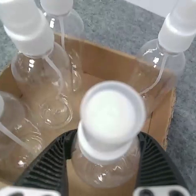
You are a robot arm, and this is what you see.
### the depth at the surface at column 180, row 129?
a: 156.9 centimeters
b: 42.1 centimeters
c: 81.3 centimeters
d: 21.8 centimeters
d

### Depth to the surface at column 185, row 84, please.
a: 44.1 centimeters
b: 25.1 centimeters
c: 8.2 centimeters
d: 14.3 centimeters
b

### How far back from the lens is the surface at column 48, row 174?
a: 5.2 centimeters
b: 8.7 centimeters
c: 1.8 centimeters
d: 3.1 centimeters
b

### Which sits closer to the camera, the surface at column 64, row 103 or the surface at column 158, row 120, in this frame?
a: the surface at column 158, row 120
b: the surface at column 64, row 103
a

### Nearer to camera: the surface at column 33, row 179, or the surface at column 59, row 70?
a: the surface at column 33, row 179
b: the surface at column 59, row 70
a

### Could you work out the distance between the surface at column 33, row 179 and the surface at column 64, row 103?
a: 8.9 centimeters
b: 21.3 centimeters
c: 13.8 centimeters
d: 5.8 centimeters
c

